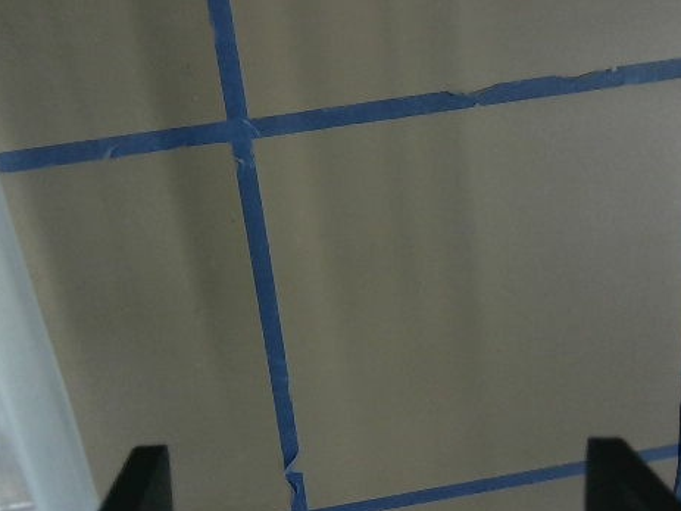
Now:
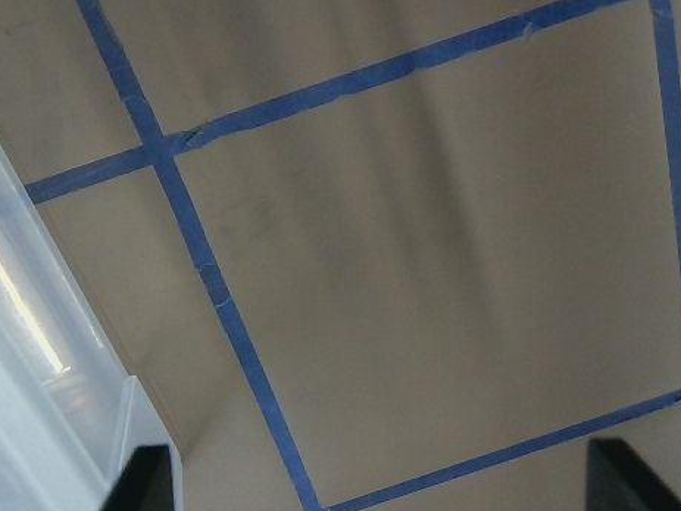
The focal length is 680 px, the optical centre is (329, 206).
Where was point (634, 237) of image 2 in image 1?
[225, 363]
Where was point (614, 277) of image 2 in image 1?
[205, 398]
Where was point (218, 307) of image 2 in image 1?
out of view
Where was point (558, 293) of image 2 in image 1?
[147, 405]
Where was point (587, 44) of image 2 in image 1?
[170, 178]
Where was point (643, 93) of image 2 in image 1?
[228, 231]
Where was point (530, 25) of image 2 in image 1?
[112, 153]
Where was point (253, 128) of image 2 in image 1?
out of view
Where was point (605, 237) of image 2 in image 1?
[194, 359]
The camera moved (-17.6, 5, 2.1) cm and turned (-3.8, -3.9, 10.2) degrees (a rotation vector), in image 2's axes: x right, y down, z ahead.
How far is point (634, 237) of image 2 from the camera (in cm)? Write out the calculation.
Match in image 1: (225, 363)
Lens distortion: small
With the camera's turn undone = (225, 363) rotated by (3.8, 3.9, -10.2) degrees = (298, 327)
Parallax in x = 298 − 634 = -336 px
Pixels from centre = 298 − 329 = -31 px
Depth = (focal length × move right − pixels from centre × move ahead) ÷ parallax = (680 × (-17.6) − (-31) × 2.1) ÷ (-336) = (-11968 − (-65.1)) ÷ (-336) = -11902.9 ÷ (-336) = 35.4 cm
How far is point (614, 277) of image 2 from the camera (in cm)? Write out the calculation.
Match in image 1: (205, 398)
Lens distortion: small
With the camera's turn undone = (205, 398) rotated by (3.8, 3.9, -10.2) degrees = (285, 363)
Parallax in x = 285 − 614 = -329 px
Pixels from centre = 285 − 329 = -44 px
Depth = (focal length × move right − pixels from centre × move ahead) ÷ parallax = (680 × (-17.6) − (-44) × 2.1) ÷ (-329) = (-11968 − (-92.4)) ÷ (-329) = -11875.6 ÷ (-329) = 36.1 cm
